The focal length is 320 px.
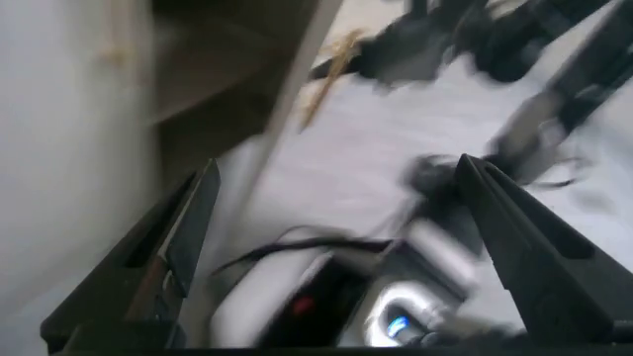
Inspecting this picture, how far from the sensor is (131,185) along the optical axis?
21.71 inches

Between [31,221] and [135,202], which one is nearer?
[31,221]

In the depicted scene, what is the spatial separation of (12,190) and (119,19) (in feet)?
0.743

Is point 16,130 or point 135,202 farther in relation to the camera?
point 135,202

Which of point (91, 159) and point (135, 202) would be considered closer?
point (91, 159)

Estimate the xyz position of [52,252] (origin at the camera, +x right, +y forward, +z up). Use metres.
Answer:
(-0.415, 0.501, -0.115)

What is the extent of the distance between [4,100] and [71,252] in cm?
36.9

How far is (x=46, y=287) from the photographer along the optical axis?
0.561 m

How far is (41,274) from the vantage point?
20.40 inches

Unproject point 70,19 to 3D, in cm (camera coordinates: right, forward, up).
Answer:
(-20.8, 27.0, 13.6)

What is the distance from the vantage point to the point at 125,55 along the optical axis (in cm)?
35.2

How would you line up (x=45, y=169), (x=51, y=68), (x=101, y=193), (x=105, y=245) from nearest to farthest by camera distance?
(x=51, y=68), (x=45, y=169), (x=101, y=193), (x=105, y=245)

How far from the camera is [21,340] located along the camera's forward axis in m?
0.614

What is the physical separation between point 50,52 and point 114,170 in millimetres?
240

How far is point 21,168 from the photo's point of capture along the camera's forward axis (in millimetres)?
342

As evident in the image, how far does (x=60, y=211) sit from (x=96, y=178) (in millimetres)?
63

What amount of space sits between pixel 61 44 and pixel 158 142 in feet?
0.883

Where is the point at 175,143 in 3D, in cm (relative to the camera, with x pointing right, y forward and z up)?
(-25.7, 58.6, 6.6)

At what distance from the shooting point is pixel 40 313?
2.110 ft

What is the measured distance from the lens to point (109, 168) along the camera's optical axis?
1.536ft

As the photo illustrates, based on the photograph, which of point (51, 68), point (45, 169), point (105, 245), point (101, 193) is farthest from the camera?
point (105, 245)

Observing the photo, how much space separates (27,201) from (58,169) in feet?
0.168

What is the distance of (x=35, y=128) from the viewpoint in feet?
1.053
